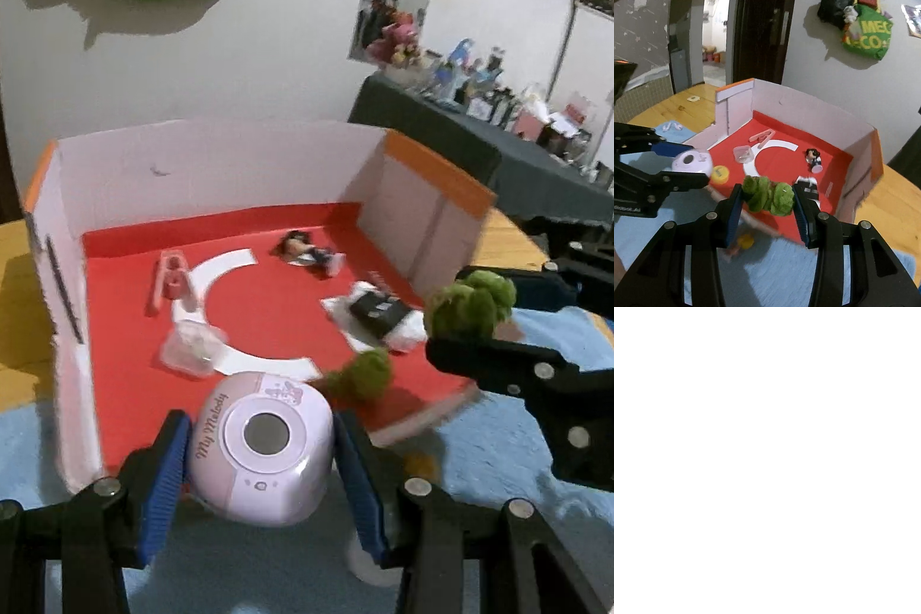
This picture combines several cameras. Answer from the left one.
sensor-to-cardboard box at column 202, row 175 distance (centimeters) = 26
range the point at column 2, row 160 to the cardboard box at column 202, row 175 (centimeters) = 78
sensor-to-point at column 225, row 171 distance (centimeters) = 27
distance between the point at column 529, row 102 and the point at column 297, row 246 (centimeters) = 185
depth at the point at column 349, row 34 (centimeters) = 102
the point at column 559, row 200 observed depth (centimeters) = 103
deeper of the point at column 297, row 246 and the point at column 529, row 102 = point at column 529, row 102
